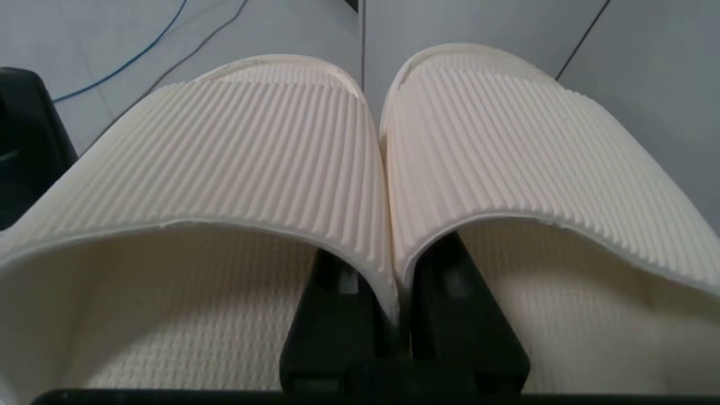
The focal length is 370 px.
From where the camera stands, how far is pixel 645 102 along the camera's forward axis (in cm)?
40.5

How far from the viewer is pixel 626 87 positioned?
0.412 metres

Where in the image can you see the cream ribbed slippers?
[260, 146]

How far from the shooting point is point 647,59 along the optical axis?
1.258ft

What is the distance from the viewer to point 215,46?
92.4 cm

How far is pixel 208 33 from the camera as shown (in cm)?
94.8

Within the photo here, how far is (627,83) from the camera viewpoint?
1.342ft

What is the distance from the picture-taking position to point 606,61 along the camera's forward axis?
0.414m
